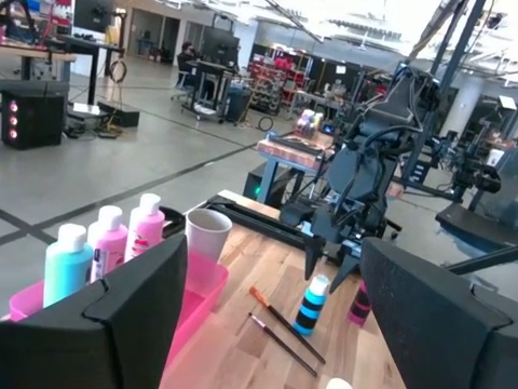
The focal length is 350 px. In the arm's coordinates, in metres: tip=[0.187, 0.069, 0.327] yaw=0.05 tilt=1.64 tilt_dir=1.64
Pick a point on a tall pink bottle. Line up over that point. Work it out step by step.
Tall pink bottle: at (146, 227)
Spot straight below the gripper: below the image
Offset right in the image ≈ -0.111 m
Offset up in the image ≈ 0.376 m
Image right, in the arm's axes = (cos(yaw), sin(yaw)) = (cos(0.05), sin(0.05)) = (0.999, 0.050)
Image up, in the arm's axes = (-sin(yaw), cos(yaw)) = (-0.050, 0.999)
Move = offset right × image right + offset up × image up = -0.111 × (0.999, 0.050) + 0.376 × (-0.050, 0.999) = (-0.130, 0.370) m
Goal = tip + move = (0.187, 0.069) + (-0.130, 0.370) = (0.057, 0.439) m
Length of the move = √((-0.130)² + 0.370²) = 0.392 m
Lined up before the move (within 0.02 m)? 0.392 ≥ 0.02, so no
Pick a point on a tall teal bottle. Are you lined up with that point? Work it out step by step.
Tall teal bottle: at (69, 253)
Spot straight below the gripper: below the image
Offset right in the image ≈ -0.165 m
Offset up in the image ≈ 0.252 m
Image right, in the arm's axes = (cos(yaw), sin(yaw)) = (cos(0.05), sin(0.05)) = (0.999, 0.050)
Image up, in the arm's axes = (-sin(yaw), cos(yaw)) = (-0.050, 0.999)
Move = offset right × image right + offset up × image up = -0.165 × (0.999, 0.050) + 0.252 × (-0.050, 0.999) = (-0.177, 0.243) m
Goal = tip + move = (0.187, 0.069) + (-0.177, 0.243) = (0.010, 0.312) m
Length of the move = √((-0.177)² + 0.243²) = 0.301 m
Lined up (within 0.02 m)? 0.301 ≥ 0.02, so no
